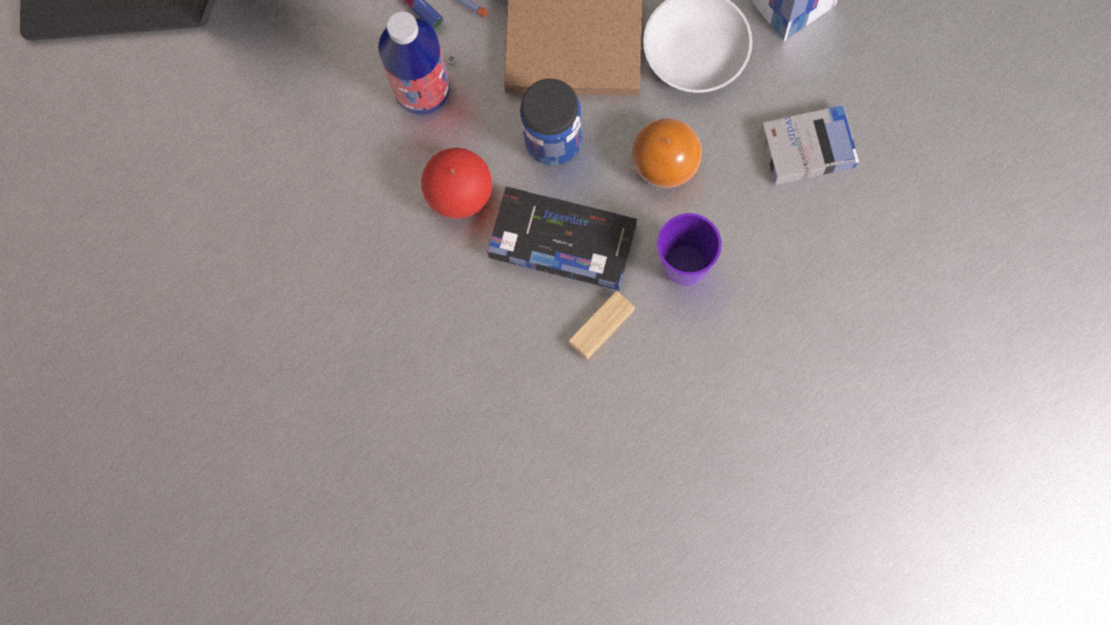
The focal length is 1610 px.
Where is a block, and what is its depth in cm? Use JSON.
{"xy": [601, 324], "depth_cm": 173.1}
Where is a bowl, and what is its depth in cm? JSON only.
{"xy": [697, 44], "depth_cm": 181.2}
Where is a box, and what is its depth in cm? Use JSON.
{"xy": [809, 144], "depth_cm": 175.8}
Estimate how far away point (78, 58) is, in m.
1.84
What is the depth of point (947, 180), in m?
1.77
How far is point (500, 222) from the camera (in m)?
1.75
